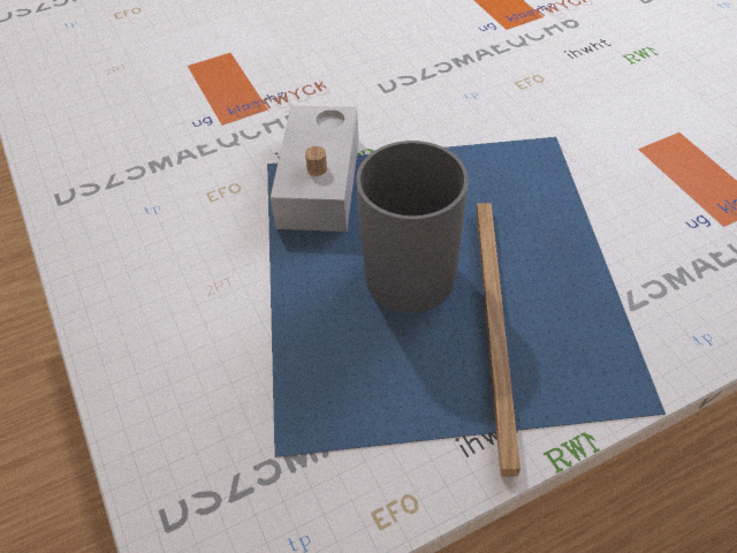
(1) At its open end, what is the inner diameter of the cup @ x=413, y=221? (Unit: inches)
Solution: 3.4
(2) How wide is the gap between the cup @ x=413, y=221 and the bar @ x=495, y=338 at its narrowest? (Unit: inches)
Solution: 1.0
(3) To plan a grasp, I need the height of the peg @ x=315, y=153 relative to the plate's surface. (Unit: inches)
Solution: 0.8
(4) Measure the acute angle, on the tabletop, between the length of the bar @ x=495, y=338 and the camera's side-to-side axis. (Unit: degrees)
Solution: 89
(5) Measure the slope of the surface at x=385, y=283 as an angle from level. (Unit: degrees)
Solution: 88
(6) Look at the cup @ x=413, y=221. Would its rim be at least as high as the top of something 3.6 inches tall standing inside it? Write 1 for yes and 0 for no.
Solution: 1
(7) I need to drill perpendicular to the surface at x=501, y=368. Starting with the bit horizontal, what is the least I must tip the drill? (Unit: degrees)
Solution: 90
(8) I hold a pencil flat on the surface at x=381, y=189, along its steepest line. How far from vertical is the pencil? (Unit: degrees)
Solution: 1
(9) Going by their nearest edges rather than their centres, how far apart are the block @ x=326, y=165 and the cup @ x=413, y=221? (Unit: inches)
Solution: 1.6
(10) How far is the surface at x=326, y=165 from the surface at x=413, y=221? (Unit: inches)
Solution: 7.2
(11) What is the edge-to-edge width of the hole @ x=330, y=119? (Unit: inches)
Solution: 1.2
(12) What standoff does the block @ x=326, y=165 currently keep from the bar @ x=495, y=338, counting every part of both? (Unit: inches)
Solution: 5.2
